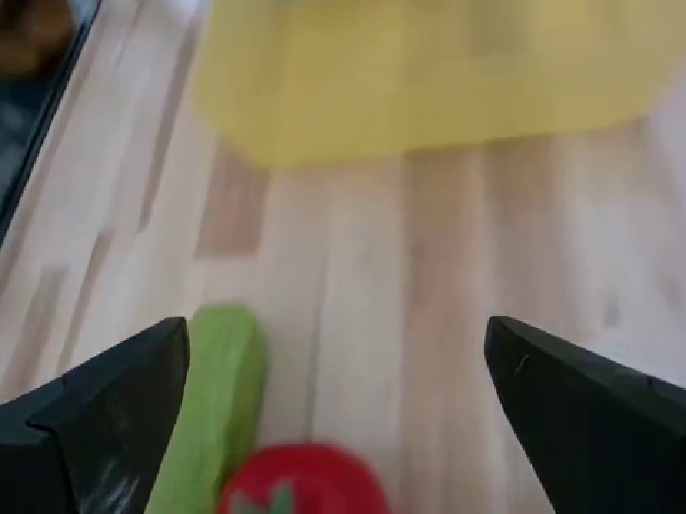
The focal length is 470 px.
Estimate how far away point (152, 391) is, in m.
0.09
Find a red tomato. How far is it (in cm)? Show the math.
Position in the image: (336, 484)
Opposite edges: (232, 479), (376, 479)
Size in pixels = 376 - 232 = 144 px
Physical size: about 5.6 cm
Distance from the camera = focal length * physical size / size in pixels = 470 * 5.6 / 144 = 18.3 cm
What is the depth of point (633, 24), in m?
0.27
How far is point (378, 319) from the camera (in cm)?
24.5
